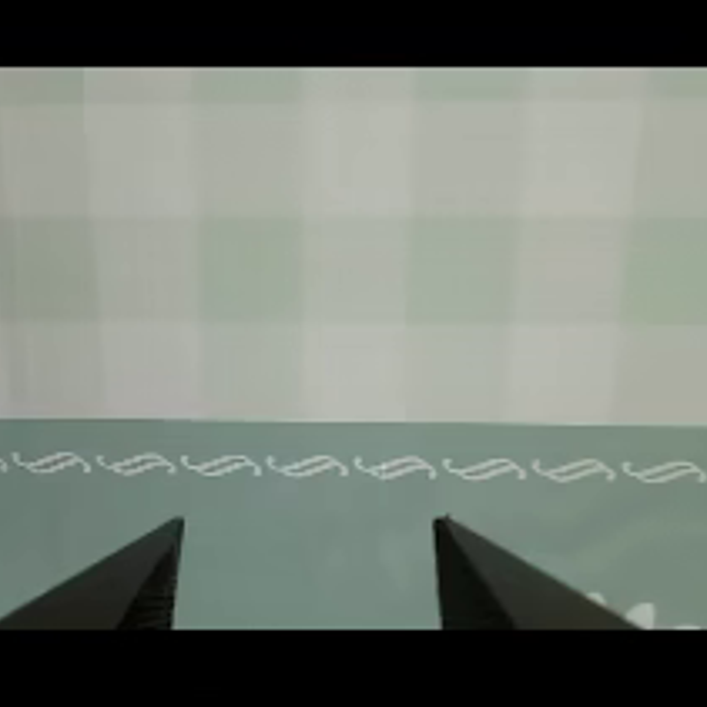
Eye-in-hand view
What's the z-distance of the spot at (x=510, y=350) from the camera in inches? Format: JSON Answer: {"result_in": 12.2}
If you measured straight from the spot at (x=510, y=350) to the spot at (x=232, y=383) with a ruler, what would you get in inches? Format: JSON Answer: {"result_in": 4.4}
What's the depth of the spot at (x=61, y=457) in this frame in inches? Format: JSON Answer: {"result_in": 12.4}
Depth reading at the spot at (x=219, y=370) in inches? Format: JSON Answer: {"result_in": 12.2}
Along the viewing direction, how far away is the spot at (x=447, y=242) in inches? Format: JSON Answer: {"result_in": 11.8}
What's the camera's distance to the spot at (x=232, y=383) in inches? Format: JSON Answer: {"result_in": 12.2}
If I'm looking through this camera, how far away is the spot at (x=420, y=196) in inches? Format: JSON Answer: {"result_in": 11.7}
